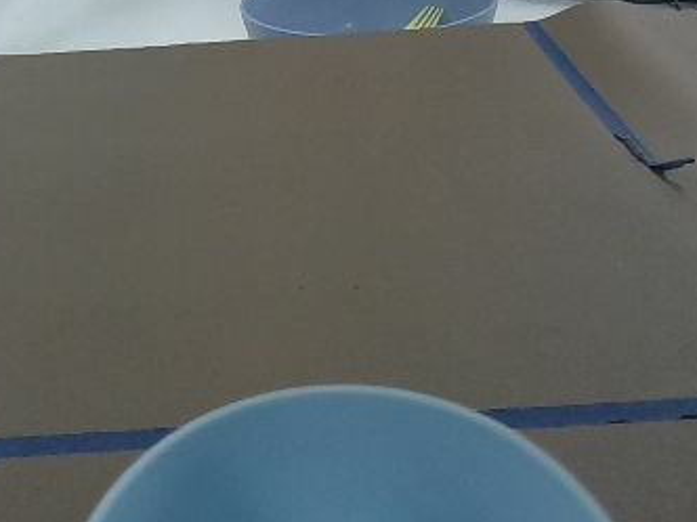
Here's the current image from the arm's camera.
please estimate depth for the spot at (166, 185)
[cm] 46.3 cm.
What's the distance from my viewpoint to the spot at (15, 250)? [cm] 41.3 cm.
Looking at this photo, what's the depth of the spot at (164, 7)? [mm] 1080 mm.
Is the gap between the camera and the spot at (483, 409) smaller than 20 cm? No.
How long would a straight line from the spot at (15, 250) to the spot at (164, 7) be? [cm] 72.7 cm.
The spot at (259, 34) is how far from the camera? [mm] 701 mm.
